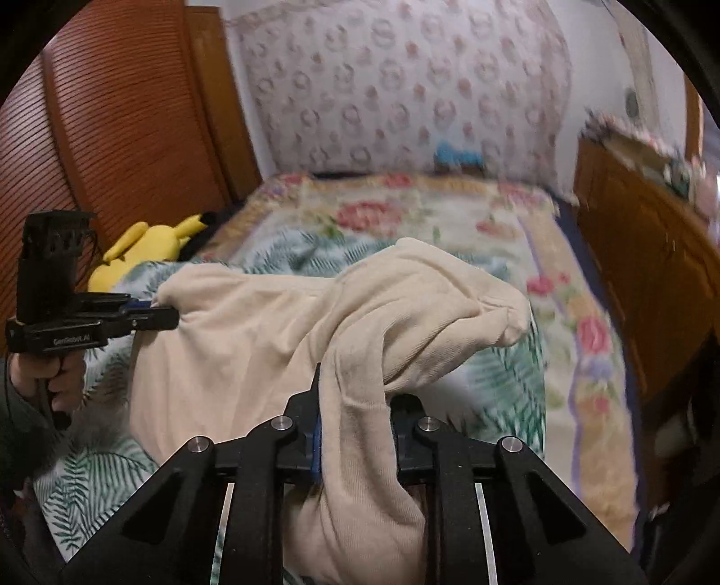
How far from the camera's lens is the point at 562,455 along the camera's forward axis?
1.001 ft

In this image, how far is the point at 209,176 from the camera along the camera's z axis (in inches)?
44.03

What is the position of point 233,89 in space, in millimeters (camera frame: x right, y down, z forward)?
(-903, -1596, 1521)

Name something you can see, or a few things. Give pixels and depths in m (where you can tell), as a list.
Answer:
- cream garment (271, 332)
- slatted wooden door (111, 134)
- yellow plush toy (147, 247): 0.702 m

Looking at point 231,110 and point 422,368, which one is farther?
point 231,110

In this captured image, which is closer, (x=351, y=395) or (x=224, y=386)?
(x=351, y=395)

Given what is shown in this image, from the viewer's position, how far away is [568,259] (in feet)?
2.163

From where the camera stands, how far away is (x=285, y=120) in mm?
1778

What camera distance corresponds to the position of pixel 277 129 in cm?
184.6

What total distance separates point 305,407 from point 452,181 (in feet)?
4.116

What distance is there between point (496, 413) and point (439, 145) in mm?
1888

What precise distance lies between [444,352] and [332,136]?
2089 millimetres

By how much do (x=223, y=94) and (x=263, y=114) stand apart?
405 mm

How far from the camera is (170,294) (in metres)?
0.185

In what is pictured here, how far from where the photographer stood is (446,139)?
1561 mm

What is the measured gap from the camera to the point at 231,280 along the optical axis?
192mm

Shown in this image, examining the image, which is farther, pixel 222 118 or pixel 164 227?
pixel 222 118

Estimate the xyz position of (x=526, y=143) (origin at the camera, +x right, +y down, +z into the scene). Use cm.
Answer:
(113.6, -101.0, 133.4)
